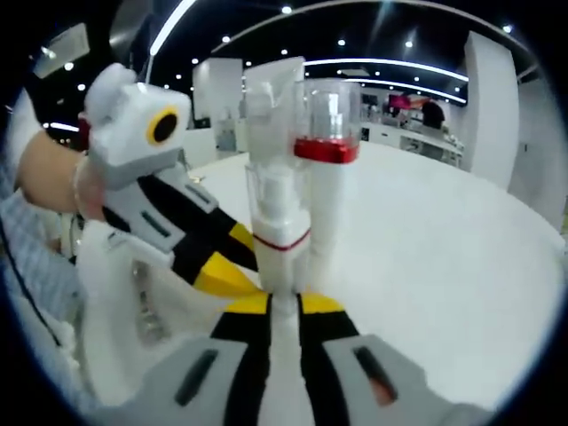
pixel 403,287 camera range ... 15.8cm.
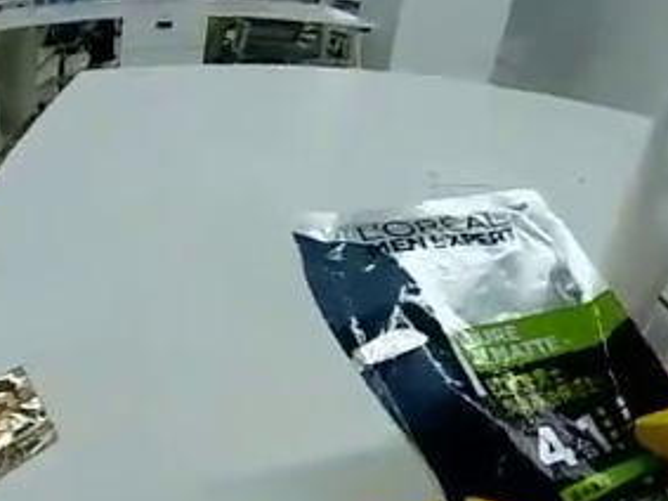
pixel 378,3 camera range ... 269.6cm.
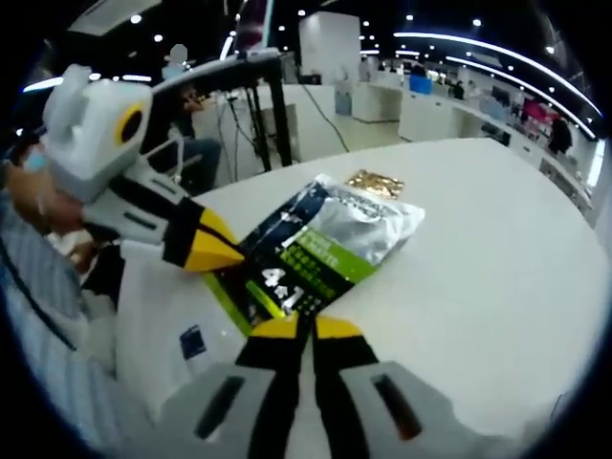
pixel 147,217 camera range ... 10.4cm.
